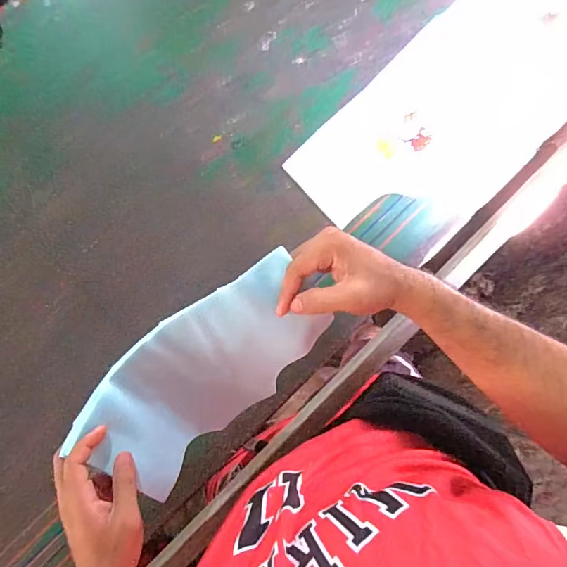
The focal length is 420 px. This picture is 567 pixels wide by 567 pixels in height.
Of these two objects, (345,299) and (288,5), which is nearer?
(345,299)

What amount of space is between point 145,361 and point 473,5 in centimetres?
69.6

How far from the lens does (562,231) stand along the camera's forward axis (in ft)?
5.424

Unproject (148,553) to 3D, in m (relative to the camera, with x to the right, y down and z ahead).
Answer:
(-0.178, 0.356, 0.502)

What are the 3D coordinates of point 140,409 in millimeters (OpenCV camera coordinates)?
(-158, 139, 428)

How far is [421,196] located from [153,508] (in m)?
0.577

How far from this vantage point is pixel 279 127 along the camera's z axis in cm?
60.1

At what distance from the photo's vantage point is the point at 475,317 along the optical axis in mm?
402

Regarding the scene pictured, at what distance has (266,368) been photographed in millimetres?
479

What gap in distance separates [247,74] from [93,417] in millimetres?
491

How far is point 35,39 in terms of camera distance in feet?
1.722

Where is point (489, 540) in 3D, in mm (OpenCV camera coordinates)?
(101, 129, 214)

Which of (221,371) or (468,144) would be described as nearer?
(221,371)

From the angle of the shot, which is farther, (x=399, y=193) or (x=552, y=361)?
(x=399, y=193)

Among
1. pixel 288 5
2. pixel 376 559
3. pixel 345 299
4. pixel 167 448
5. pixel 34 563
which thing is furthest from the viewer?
pixel 288 5

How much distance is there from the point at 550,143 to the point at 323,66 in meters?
0.375

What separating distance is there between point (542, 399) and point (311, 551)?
0.802 feet

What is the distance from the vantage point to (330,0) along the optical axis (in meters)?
0.630

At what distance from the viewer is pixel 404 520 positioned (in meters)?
0.243

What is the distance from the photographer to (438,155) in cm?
66.0

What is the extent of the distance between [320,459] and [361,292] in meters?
0.180

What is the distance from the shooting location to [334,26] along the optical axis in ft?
2.066

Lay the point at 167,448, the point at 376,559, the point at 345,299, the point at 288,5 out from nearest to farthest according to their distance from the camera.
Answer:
the point at 376,559 < the point at 345,299 < the point at 167,448 < the point at 288,5
